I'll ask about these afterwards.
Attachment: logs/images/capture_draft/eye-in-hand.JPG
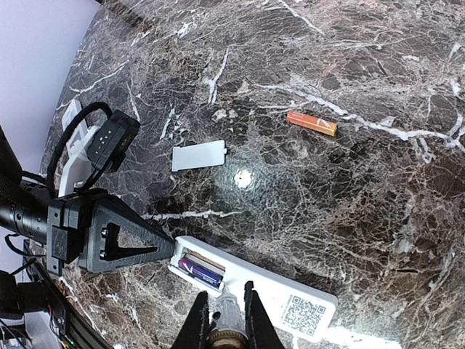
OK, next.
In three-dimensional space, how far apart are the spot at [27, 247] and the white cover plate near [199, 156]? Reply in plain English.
Looks like 56.8 centimetres.

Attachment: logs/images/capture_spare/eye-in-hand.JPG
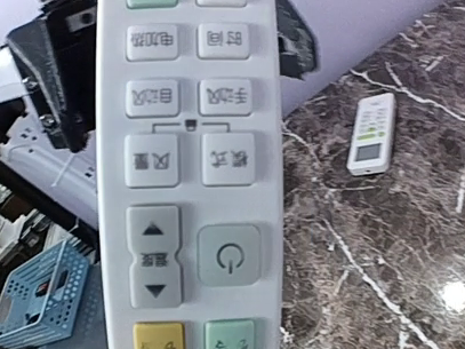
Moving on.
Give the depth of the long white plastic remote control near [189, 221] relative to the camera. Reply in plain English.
7.5 centimetres, roughly.

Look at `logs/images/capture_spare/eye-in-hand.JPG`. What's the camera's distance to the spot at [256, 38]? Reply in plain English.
It's roughly 7.6 centimetres from the lens.

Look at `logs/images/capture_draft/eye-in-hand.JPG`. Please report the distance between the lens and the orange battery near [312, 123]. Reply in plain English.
Looks like 18.6 centimetres.

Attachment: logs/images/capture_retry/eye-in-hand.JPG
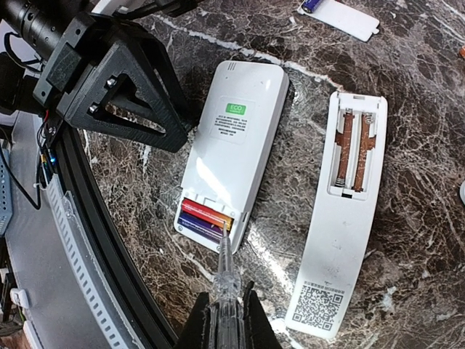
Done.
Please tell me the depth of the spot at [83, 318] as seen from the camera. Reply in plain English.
Around 27.0 centimetres.

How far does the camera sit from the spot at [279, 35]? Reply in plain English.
17.2 centimetres or so.

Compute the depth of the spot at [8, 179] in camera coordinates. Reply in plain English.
It's about 46.5 centimetres away.

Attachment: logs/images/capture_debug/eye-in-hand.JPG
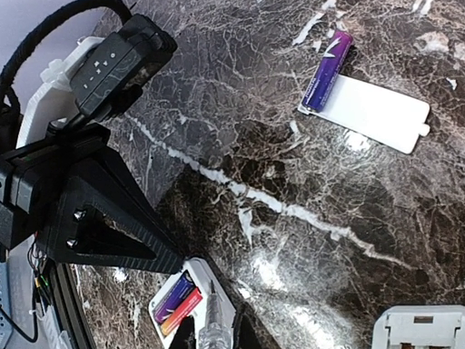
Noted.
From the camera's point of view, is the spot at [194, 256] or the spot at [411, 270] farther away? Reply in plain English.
The spot at [194, 256] is more distant.

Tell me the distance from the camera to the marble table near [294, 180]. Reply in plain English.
The depth is 15.0 centimetres.

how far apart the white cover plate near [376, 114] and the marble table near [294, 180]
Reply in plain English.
Looks like 5.1 centimetres.

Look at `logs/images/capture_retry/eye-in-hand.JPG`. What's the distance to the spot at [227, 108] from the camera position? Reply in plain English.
The spot at [227, 108] sits about 16.8 centimetres away.

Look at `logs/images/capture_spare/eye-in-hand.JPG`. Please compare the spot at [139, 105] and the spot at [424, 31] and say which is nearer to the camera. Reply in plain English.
Should be the spot at [139, 105].

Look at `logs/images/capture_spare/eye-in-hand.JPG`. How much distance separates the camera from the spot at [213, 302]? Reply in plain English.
7.6 centimetres, roughly.

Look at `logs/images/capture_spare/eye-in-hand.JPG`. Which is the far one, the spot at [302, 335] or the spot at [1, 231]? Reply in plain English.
The spot at [1, 231] sits farther back.

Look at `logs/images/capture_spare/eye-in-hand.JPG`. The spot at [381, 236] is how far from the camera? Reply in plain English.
About 42.4 centimetres.

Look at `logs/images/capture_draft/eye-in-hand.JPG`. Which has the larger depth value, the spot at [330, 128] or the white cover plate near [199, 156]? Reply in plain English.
The white cover plate near [199, 156] is deeper.

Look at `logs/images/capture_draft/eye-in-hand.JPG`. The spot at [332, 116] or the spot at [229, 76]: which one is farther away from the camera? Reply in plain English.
The spot at [229, 76], I'd say.

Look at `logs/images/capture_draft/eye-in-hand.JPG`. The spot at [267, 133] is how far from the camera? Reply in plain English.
Roughly 21.5 centimetres.

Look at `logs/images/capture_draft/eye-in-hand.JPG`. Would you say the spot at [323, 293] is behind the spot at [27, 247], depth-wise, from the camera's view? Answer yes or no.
No.

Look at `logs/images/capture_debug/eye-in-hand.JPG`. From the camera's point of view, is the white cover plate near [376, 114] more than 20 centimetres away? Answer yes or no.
No.

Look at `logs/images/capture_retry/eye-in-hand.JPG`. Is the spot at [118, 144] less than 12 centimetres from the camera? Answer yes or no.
No.

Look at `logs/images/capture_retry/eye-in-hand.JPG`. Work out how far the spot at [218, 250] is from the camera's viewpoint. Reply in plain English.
Roughly 16.8 centimetres.

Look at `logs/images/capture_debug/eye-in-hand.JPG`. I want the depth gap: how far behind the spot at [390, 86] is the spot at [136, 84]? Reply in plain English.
Estimated 2.1 centimetres.

